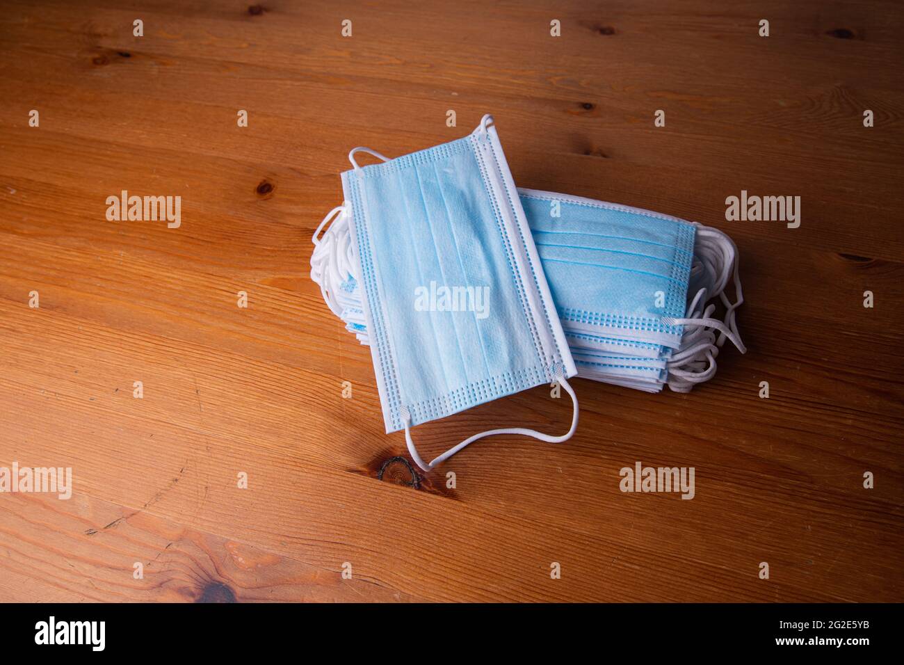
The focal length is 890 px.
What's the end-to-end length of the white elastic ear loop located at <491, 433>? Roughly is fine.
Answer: Looks like 8 cm.
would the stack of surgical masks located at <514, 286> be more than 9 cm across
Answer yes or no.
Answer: Yes
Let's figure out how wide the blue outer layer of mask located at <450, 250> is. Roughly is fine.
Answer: Roughly 9 cm.
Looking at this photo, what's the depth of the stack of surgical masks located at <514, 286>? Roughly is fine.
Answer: 44 cm or so.
